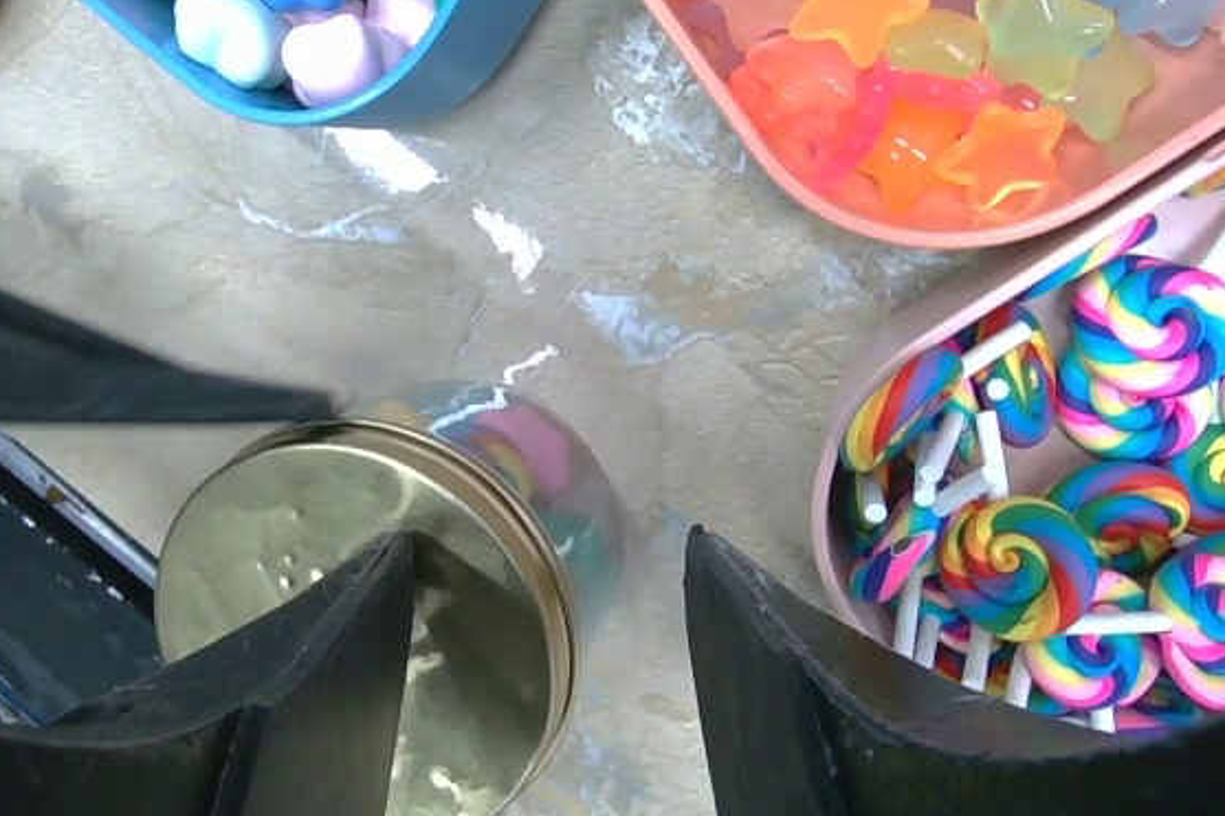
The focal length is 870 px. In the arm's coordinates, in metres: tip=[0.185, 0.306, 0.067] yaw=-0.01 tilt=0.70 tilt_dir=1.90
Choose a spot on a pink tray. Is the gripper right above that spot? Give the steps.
Pink tray: pixel (1190, 221)
Spot straight below the gripper: (548, 548)
Offset right in the picture ~ 0.106 m
Offset up in the picture ~ 0.056 m
Picture right, in the arm's axes = (cos(yaw), sin(yaw)) = (cos(-0.01), sin(-0.01)) = (1.000, -0.010)
Picture up, in the arm's axes = (-sin(yaw), cos(yaw)) = (0.010, 1.000)
Move = offset right * picture right + offset up * picture up = 0.106 * (1.000, -0.010) + 0.056 * (0.010, 1.000) = (0.107, 0.055) m
Target = tip + move = (0.185, 0.306) + (0.107, 0.055) = (0.292, 0.361) m
Distance to move = sqrt(0.107**2 + 0.055**2) = 0.120 m
Lined up (within 0.02 m)? 0.120 >= 0.02, so no
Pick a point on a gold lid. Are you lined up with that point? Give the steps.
Gold lid: pixel (311, 491)
Spot straight below the gripper: (548, 548)
Offset right in the picture ~ -0.041 m
Offset up in the picture ~ 0.010 m
Picture right, in the arm's axes = (cos(yaw), sin(yaw)) = (cos(-0.01), sin(-0.01)) = (1.000, -0.010)
Picture up, in the arm's axes = (-sin(yaw), cos(yaw)) = (0.010, 1.000)
Move = offset right * picture right + offset up * picture up = -0.041 * (1.000, -0.010) + 0.010 * (0.010, 1.000) = (-0.041, 0.010) m
Target = tip + move = (0.185, 0.306) + (-0.041, 0.010) = (0.144, 0.316) m
Distance to move = sqrt((-0.041)**2 + 0.010**2) = 0.042 m
Lined up (within 0.02 m)? 0.042 >= 0.02, so no
